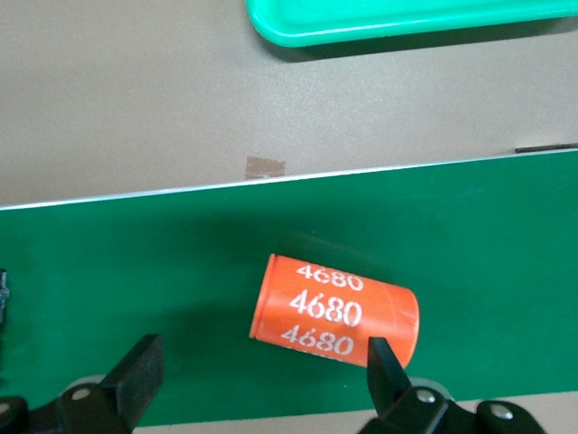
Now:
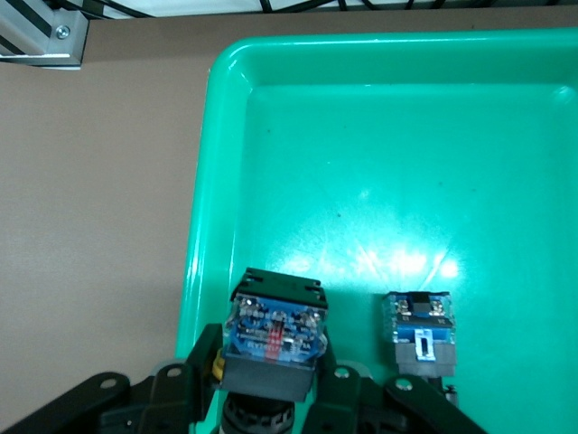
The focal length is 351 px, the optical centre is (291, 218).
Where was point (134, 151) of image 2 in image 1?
out of view
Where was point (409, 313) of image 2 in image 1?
out of view
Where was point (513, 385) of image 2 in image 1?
out of view
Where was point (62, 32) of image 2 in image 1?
out of view
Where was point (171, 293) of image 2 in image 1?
out of view
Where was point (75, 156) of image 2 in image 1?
out of view
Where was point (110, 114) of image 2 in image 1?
out of view
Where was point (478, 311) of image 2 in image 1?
out of view
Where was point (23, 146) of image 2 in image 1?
out of view
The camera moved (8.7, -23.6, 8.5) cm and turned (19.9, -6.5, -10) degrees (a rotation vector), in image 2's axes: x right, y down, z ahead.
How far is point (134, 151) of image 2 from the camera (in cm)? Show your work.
Match in image 1: out of view, so can't triangulate
Depth by eye ~ 25.1 cm
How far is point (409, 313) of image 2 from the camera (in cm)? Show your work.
Match in image 1: out of view, so can't triangulate
Depth by eye ~ 17.4 cm
